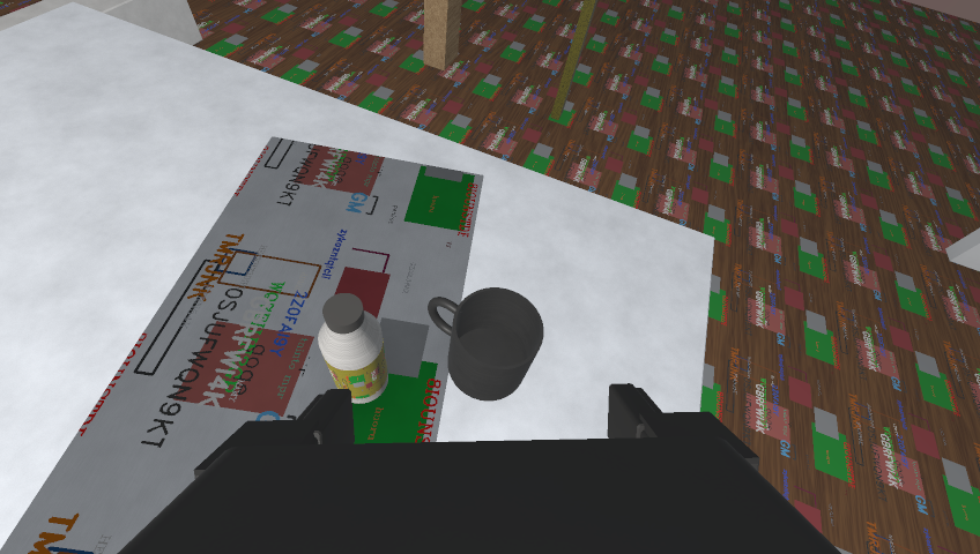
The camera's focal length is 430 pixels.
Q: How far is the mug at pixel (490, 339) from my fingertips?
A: 33.5 centimetres.
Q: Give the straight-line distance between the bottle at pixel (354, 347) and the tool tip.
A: 21.7 centimetres.
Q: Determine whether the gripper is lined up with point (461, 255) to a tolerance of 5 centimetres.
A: Yes.
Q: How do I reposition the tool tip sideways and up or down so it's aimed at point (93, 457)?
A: 34.7 centimetres to the left; 14.5 centimetres down.
